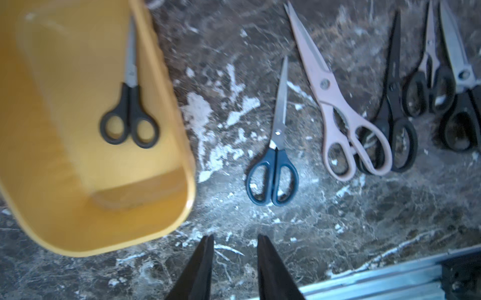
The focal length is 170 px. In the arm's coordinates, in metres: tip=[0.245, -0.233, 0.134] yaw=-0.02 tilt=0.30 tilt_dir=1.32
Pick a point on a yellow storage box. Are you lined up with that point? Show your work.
Yellow storage box: pixel (65, 207)
Where the gripper would land: (228, 173)
Offset right in the picture: about -0.185 m
Offset up in the picture: about -0.028 m
Picture right, in the arm's axes = (cos(yaw), sin(yaw)) = (cos(-0.02), sin(-0.02)) = (1.000, -0.020)
Picture up, in the arm's axes = (-sin(yaw), cos(yaw)) = (0.020, 1.000)
Move = offset right * picture right + offset up * picture up = -0.185 * (1.000, -0.020) + (-0.028) * (0.020, 1.000) = (-0.186, -0.024) m
New position = tip + move = (0.245, -0.233) + (-0.186, -0.024) = (0.059, -0.257) m
Distance to move = sqrt((-0.186)^2 + (-0.024)^2) = 0.188 m
Lined up (within 0.02 m)? 0.188 >= 0.02, so no
